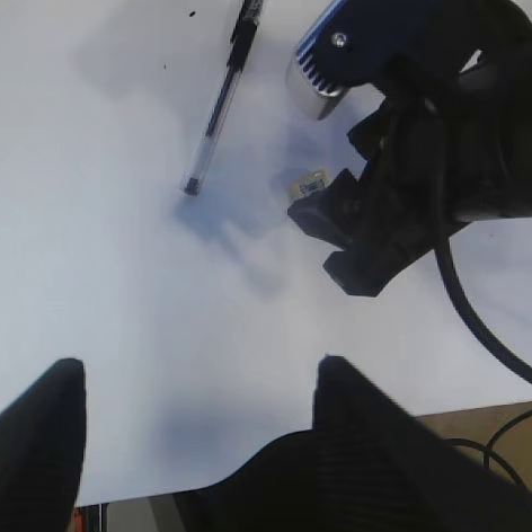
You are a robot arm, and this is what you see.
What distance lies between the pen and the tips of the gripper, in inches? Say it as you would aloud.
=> Eleven inches
